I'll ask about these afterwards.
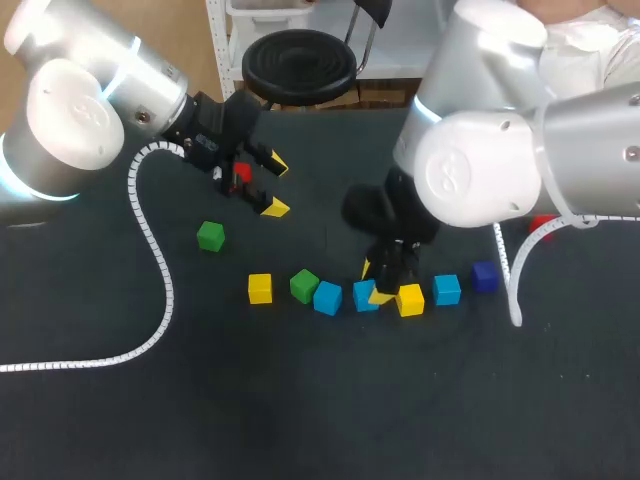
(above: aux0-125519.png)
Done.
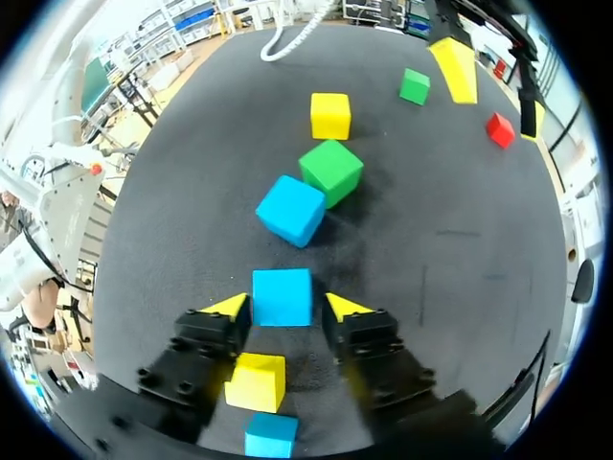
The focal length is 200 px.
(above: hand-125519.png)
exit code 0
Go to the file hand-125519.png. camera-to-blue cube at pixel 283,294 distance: 98 mm
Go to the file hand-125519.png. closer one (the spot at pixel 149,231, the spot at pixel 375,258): The spot at pixel 375,258
